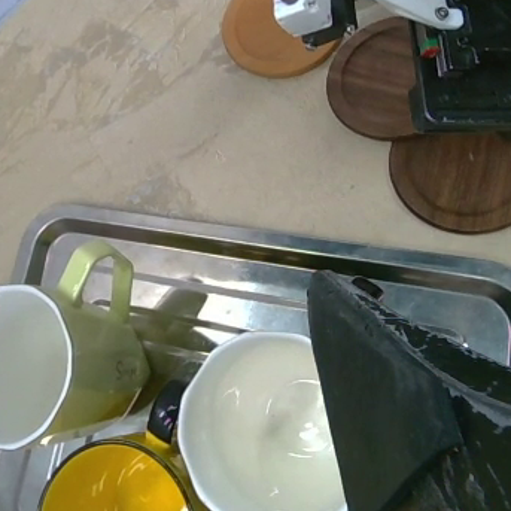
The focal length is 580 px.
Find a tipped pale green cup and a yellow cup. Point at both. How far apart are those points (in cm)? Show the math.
Tipped pale green cup: pixel (78, 347), depth: about 29.4 cm
Yellow cup: pixel (115, 499), depth: about 30.2 cm
Difference in the image plane: about 8.4 cm
Depth difference = 30.2 - 29.4 = 0.8 cm
Distance = sqrt(difference in the image plane^2 + depth difference^2) = sqrt(8.4^2 + 0.8^2) = 8.4 cm
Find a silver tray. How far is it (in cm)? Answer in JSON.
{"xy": [294, 246], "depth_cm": 37.5}
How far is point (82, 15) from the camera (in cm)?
49.7
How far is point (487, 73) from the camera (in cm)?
26.5
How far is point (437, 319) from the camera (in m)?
0.34
